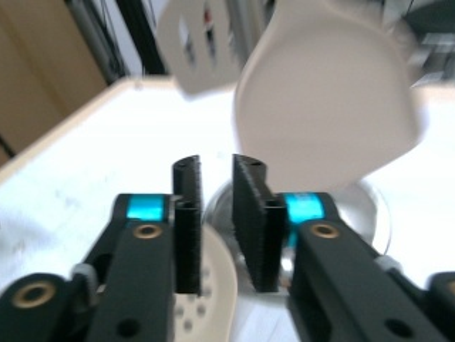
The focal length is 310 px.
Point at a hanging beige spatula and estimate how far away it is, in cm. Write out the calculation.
Pixel: (323, 107)
Endpoints: (235, 96), (411, 96)
Size in pixels = 411 - 235 = 176 px
True size ≈ 9.6 cm
Depth = focal length * true size / size in pixels = 310 * 9.6 / 176 = 16.9 cm
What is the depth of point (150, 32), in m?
1.384
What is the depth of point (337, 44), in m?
0.160
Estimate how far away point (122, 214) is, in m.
0.080
